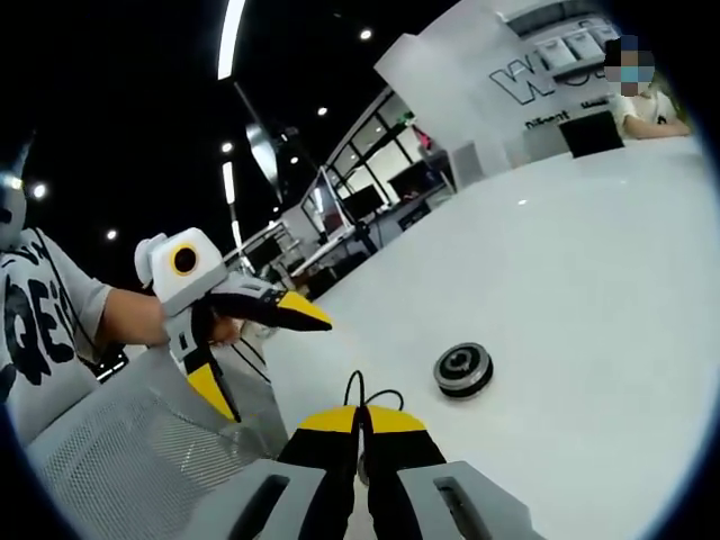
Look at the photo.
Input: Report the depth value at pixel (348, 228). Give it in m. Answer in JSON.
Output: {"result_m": 0.78}
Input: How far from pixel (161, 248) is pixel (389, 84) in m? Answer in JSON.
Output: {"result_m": 3.05}
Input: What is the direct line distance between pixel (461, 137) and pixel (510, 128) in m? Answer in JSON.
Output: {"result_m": 0.56}
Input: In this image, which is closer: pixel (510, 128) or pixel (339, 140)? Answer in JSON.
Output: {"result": "pixel (510, 128)"}
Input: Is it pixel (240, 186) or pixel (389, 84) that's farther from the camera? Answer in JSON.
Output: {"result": "pixel (240, 186)"}
